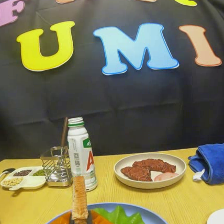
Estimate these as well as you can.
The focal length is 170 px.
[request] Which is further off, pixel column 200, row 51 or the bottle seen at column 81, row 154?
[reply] pixel column 200, row 51
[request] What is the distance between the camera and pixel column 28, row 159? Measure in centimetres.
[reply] about 69.2 centimetres
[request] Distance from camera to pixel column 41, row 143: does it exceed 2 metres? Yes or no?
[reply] no
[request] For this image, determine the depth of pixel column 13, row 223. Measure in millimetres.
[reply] about 226 millimetres
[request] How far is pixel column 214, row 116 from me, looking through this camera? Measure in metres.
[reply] about 0.734 metres
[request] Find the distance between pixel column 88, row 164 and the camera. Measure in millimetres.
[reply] about 394 millimetres
